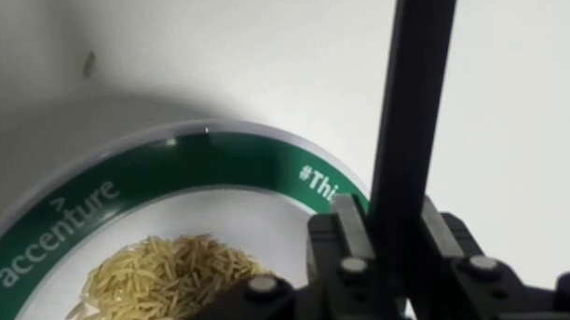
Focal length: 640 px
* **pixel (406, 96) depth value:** 141 millimetres.
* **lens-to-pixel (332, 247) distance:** 142 millimetres.
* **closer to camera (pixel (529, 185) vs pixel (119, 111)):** Pixel (119, 111).
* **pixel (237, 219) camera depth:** 229 millimetres.
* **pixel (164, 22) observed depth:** 221 millimetres.
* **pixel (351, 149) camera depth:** 273 millimetres.
